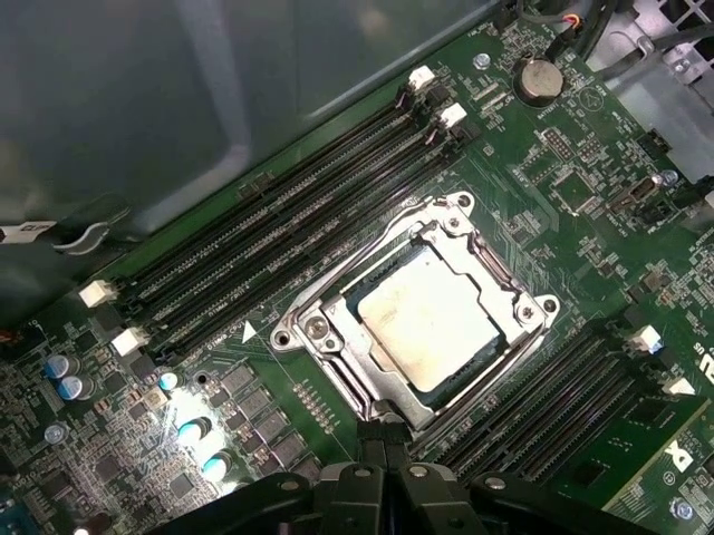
What depth does the camera see the spot at (505, 40) at, in inches? Round it. Use a full sentence. Answer: In this image, the depth of the spot at (505, 40) is roughly 8 inches.
What depth does the camera see the spot at (27, 104) at, in inches? Round it. Use a full sentence. Answer: In this image, the depth of the spot at (27, 104) is roughly 4 inches.
What depth does the camera see the spot at (314, 128) at, in inches? Round it. Use a full sentence. Answer: In this image, the depth of the spot at (314, 128) is roughly 7 inches.
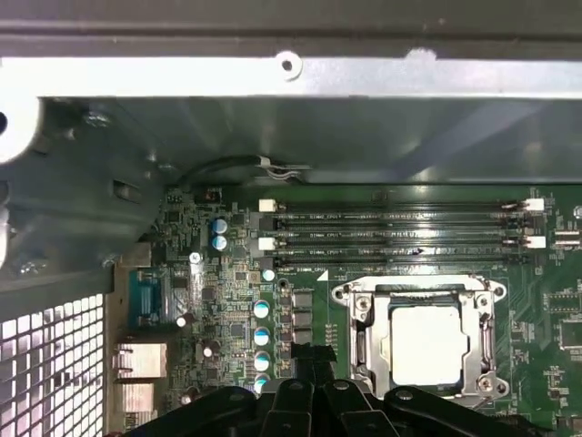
What depth does the camera see the spot at (195, 264) at, in inches? Round it. Use a full sentence. Answer: In this image, the depth of the spot at (195, 264) is roughly 8 inches.
What depth does the camera see the spot at (212, 147) at, in inches? Round it. Use a full sentence. Answer: In this image, the depth of the spot at (212, 147) is roughly 6 inches.
What depth does the camera see the spot at (413, 186) at, in inches? Round it. Use a full sentence. Answer: In this image, the depth of the spot at (413, 186) is roughly 8 inches.
